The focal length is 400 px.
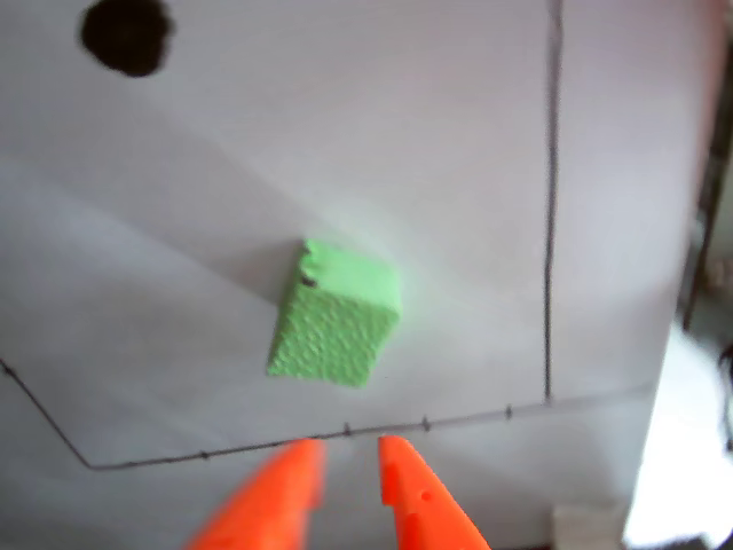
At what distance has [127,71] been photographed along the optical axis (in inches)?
4.28

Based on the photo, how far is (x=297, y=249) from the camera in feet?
0.456

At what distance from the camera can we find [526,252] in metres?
0.143
